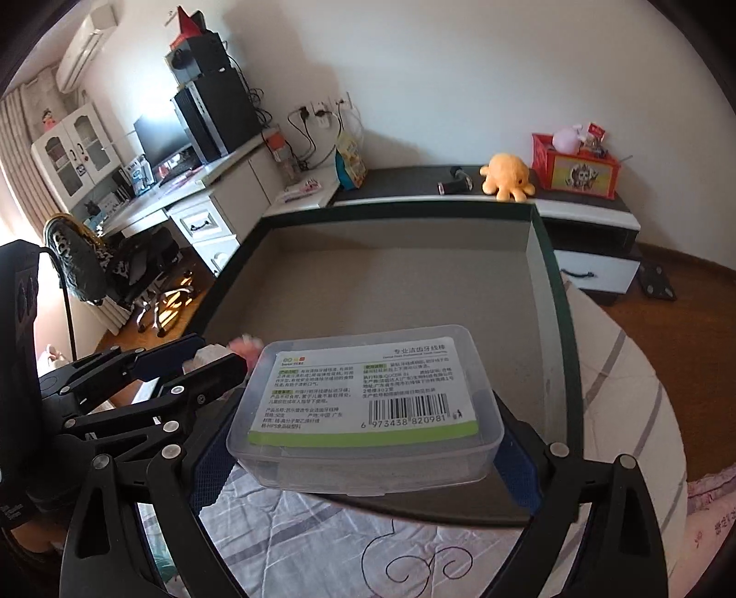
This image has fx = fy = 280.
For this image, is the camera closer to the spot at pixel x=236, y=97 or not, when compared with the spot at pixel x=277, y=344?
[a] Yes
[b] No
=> b
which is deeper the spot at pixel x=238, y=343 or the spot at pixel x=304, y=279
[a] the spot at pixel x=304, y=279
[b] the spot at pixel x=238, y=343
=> a
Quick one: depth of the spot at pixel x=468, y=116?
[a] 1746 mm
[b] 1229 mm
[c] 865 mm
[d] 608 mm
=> c
